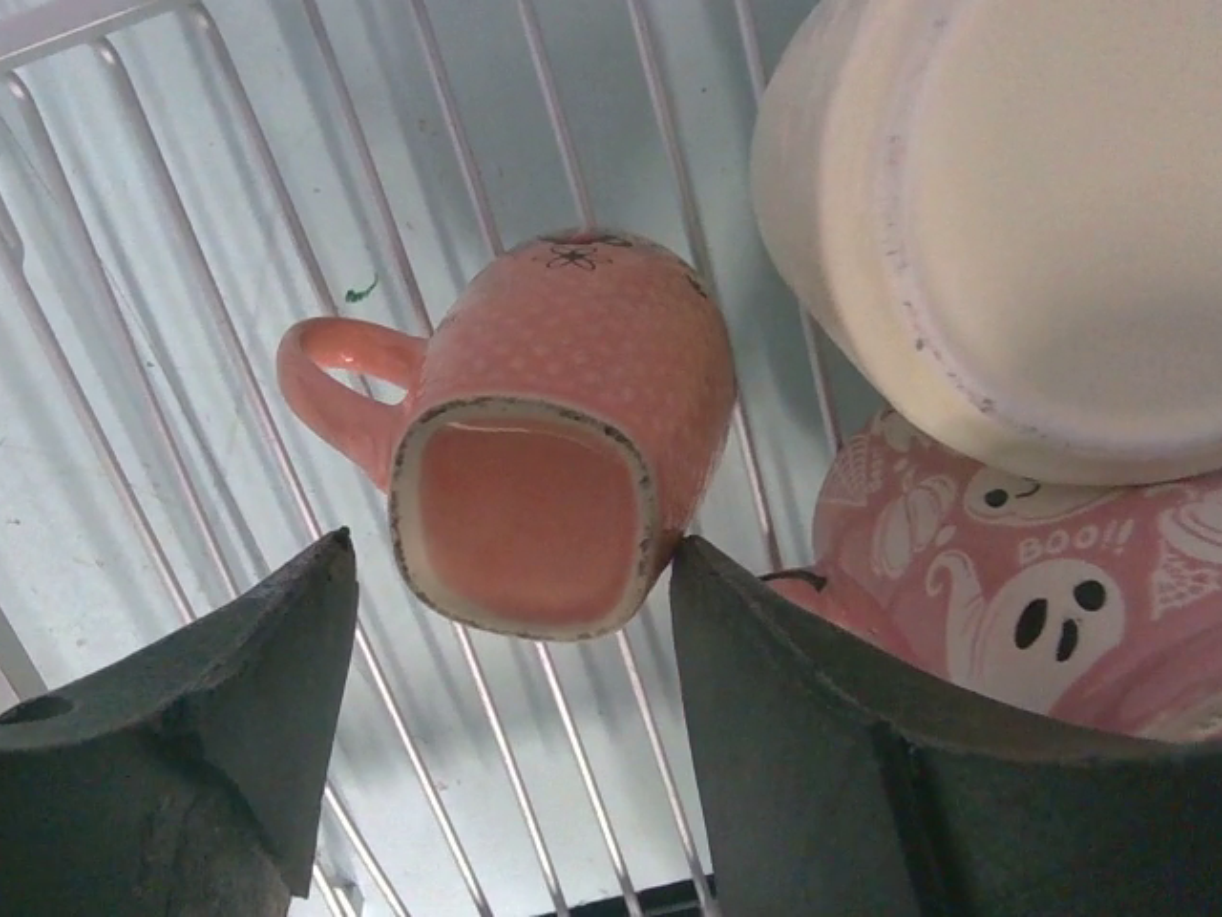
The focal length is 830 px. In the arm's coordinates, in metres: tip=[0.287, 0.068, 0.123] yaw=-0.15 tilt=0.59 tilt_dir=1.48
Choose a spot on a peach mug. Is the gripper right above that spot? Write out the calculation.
Peach mug: pixel (1112, 606)
Where the gripper would land: (511, 552)
Offset right in the picture ≈ 0.088 m
Offset up in the picture ≈ 0.004 m
Picture right, in the arm's axes = (cos(yaw), sin(yaw)) = (cos(-0.15), sin(-0.15)) = (0.989, -0.149)
Picture up, in the arm's axes = (-sin(yaw), cos(yaw)) = (0.149, 0.989)
Move = offset right × picture right + offset up × picture up = 0.088 × (0.989, -0.149) + 0.004 × (0.149, 0.989) = (0.088, -0.009) m
Goal = tip + move = (0.287, 0.068) + (0.088, -0.009) = (0.375, 0.059) m
Length of the move = √(0.088² + (-0.009)²) = 0.088 m
Lined up (within 0.02 m)? 0.088 ≥ 0.02, so no
